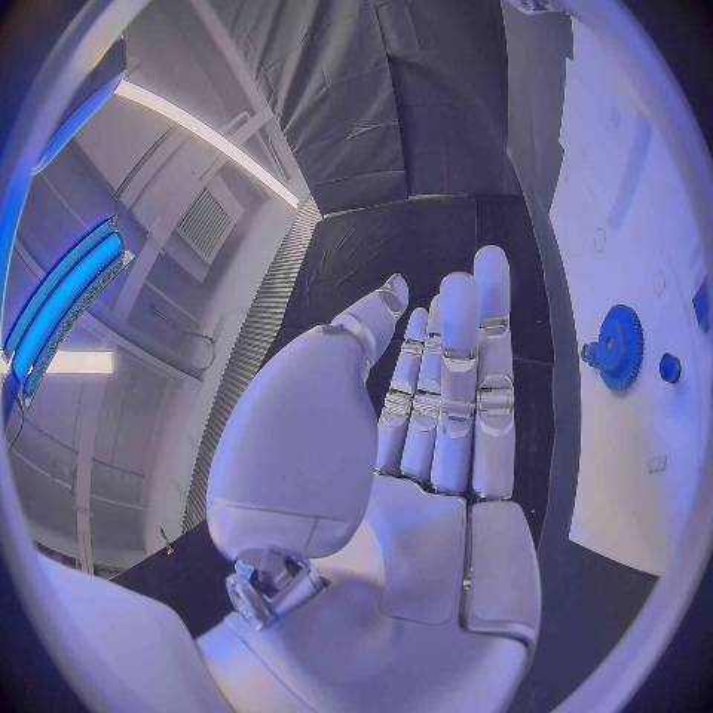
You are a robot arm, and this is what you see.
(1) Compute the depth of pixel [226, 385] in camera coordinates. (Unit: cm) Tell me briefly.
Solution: The camera is separated from pixel [226, 385] by 119.1cm.
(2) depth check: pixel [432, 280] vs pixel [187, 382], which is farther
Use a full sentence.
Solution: Between pixel [187, 382] and pixel [432, 280], the one that lies farther from the camera is pixel [187, 382].
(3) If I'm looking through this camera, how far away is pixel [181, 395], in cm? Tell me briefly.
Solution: The photo places pixel [181, 395] at a depth of 119.5cm.
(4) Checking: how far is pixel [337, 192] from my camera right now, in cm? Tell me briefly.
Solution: The camera is separated from pixel [337, 192] by 117.6cm.
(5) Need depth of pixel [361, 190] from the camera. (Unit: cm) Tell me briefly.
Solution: Judging by eye, pixel [361, 190] is 112.4cm from the camera.
